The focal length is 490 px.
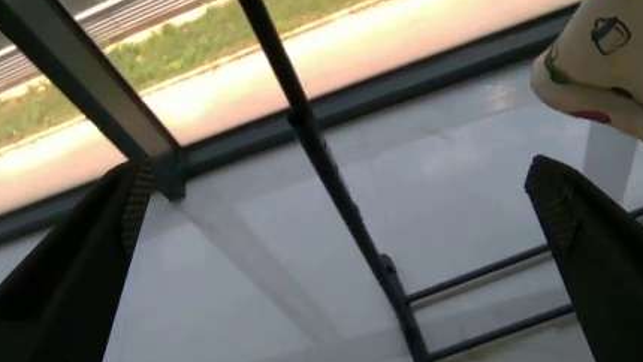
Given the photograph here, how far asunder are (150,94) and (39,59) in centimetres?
33.7

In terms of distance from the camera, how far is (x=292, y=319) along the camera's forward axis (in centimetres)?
108.0

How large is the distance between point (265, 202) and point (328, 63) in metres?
0.394

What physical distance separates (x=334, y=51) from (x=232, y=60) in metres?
0.259

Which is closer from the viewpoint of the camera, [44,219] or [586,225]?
[586,225]

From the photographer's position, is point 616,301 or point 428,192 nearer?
point 616,301

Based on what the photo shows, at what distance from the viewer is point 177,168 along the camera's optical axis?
1274 mm

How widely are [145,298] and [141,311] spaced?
3.4 centimetres

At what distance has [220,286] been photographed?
1157mm

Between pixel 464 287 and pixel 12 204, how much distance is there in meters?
1.235

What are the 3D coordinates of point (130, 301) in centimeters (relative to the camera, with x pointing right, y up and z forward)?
(-47.8, -30.3, 120.1)

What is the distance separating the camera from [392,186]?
1.198 meters

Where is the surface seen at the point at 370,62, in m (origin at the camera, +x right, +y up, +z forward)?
(0.127, 0.311, 1.285)

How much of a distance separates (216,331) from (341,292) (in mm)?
299

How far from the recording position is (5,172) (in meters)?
1.307

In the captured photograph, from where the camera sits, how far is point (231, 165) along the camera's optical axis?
1.345m

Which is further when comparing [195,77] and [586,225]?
[195,77]

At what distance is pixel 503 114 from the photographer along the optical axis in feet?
4.046

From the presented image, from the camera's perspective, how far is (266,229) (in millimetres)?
1211

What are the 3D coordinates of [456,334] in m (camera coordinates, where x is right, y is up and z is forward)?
(0.274, -0.312, 1.003)

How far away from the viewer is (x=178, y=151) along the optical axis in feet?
4.276
